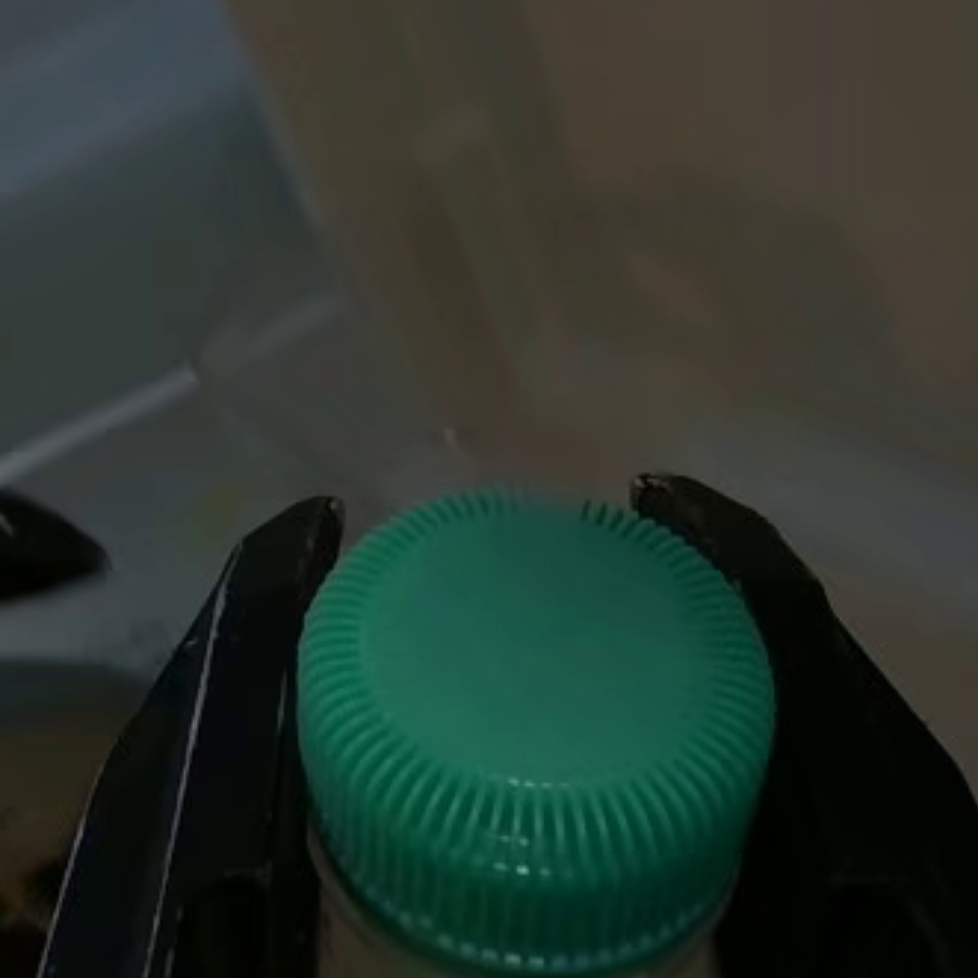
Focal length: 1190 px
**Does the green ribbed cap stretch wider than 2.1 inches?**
no

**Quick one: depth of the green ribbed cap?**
2.7 inches

